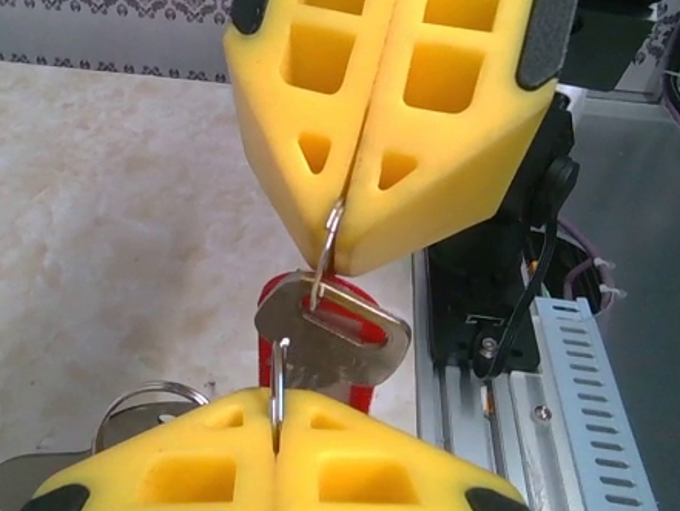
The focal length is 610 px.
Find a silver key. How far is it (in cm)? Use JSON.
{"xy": [329, 354], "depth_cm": 10.1}
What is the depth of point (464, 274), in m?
0.438
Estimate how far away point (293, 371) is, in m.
0.105
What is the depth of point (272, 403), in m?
0.083
